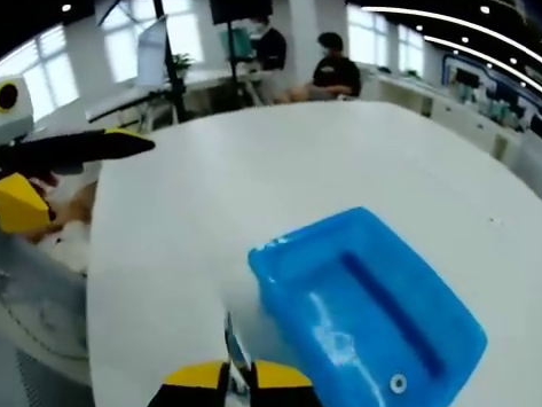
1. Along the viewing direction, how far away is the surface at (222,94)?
The surface at (222,94) sits about 236.3 cm away.
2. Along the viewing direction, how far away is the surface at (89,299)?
The surface at (89,299) sits about 18.4 cm away.
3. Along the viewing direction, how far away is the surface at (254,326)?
The surface at (254,326) sits about 17.9 cm away.
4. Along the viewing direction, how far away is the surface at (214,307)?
The surface at (214,307) sits about 19.1 cm away.
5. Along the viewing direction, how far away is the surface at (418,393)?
The surface at (418,393) sits about 12.0 cm away.
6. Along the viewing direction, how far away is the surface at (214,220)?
The surface at (214,220) sits about 28.8 cm away.
